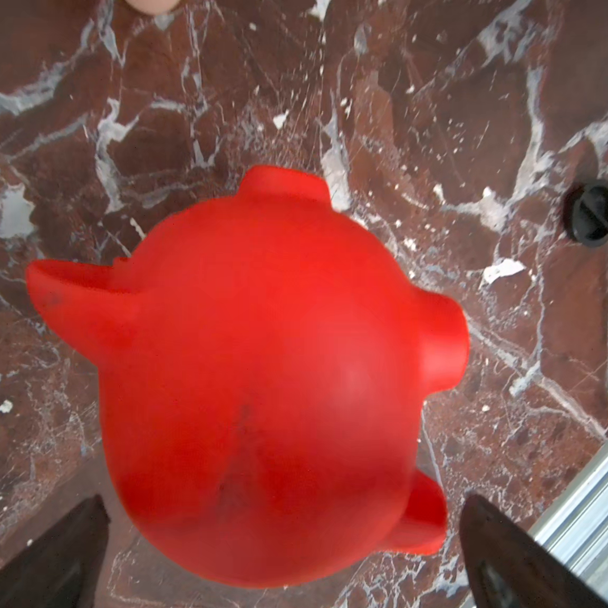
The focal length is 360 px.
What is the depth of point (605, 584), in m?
0.264
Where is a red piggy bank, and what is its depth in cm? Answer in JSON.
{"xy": [270, 350], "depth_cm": 7.8}
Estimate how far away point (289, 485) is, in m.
0.080
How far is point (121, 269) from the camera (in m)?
0.092
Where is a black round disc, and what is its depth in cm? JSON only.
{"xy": [594, 199], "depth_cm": 20.4}
